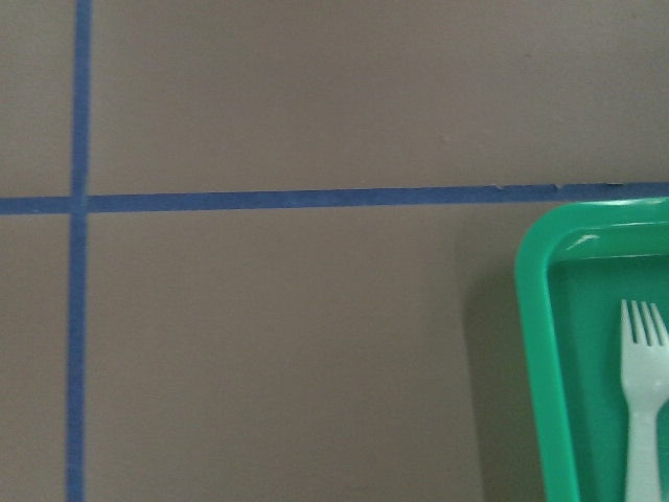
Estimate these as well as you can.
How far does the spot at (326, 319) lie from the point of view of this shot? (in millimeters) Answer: 266 mm
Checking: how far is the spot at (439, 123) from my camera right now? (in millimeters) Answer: 279 mm
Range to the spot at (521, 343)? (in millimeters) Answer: 262 mm
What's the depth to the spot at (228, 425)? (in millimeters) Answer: 260 mm
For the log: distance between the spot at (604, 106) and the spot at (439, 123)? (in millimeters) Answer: 96 mm
